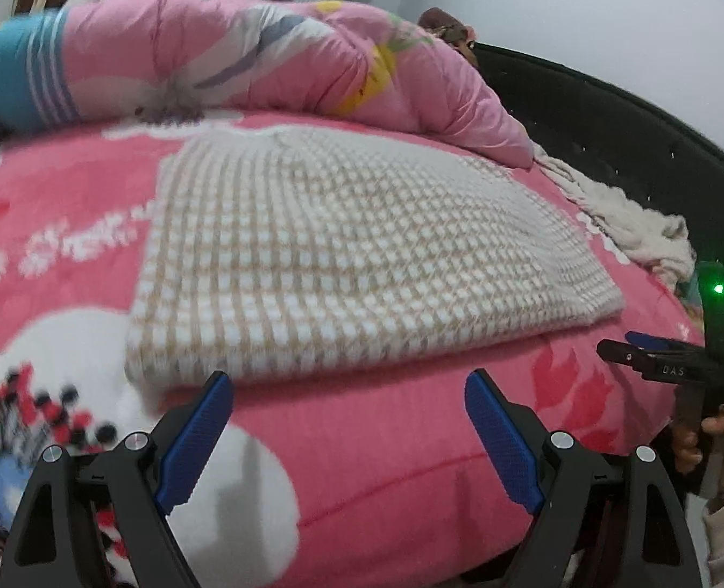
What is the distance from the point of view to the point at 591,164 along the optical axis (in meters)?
0.809

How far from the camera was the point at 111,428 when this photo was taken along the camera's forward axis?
0.338ft

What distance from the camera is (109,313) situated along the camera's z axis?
0.145 meters

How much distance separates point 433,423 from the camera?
6.17 inches

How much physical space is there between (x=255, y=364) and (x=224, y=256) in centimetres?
6.6

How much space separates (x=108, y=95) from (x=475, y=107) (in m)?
0.760

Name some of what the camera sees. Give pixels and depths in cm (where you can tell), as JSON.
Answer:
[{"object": "folded tan-and-white checked knit garment", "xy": [347, 262], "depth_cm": 18.9}, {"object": "black headboard", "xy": [644, 159]}, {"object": "pink bed cover", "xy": [374, 460], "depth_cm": 13.7}]

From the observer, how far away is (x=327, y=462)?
13.0cm

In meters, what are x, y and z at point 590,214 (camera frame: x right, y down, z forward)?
(0.523, -0.177, 0.608)

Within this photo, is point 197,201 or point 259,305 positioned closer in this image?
point 259,305

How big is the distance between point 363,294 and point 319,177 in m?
0.115

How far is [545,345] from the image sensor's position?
229mm

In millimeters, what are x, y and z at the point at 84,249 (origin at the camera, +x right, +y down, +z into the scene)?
(-195, -31, 171)

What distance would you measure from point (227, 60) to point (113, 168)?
0.325 meters

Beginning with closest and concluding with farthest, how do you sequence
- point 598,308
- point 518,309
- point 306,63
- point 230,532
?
point 230,532 < point 518,309 < point 598,308 < point 306,63

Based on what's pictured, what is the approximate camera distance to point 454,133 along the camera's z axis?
0.697m

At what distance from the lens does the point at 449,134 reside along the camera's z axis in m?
0.704

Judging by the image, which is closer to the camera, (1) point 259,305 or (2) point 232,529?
(2) point 232,529
